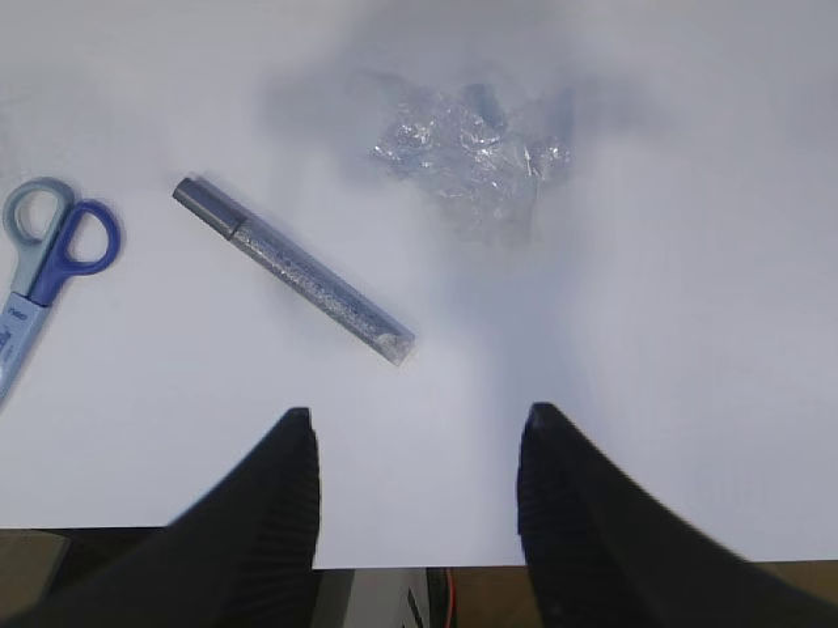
which way to nudge the arm for the blue scissors at (47, 262), left or right left
which way to nudge the arm for the silver pen at (240, 228), left or right left
What distance along the pointing axis separates the jaws from the silver pen at (240, 228)? 182 millimeters
